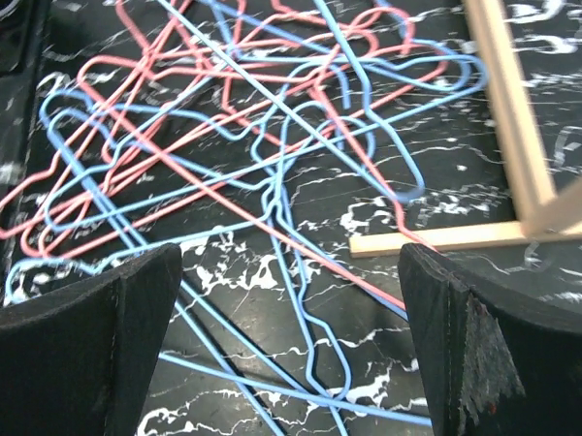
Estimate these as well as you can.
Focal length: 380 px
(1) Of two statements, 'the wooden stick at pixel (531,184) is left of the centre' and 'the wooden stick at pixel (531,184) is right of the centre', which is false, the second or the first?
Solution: The first
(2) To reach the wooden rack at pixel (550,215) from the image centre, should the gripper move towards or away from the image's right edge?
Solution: Towards
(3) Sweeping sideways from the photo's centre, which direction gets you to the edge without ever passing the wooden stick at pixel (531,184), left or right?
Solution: Left
